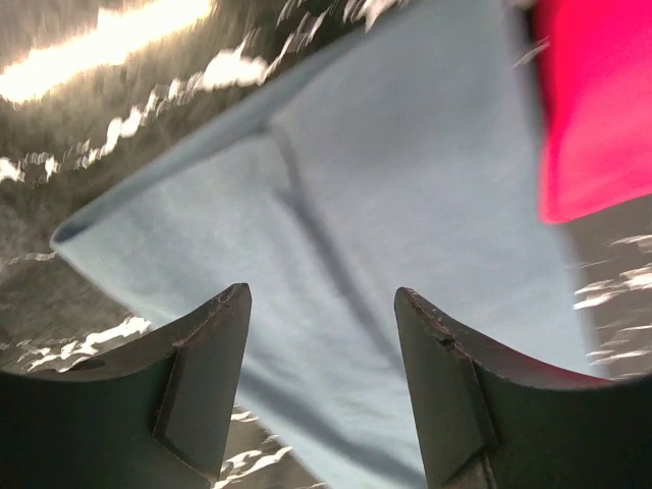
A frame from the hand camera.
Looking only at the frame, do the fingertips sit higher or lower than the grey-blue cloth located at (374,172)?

lower

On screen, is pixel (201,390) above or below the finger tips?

below

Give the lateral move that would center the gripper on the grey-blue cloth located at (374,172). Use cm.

right: 2.6 centimeters

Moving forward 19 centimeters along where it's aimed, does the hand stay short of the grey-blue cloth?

no

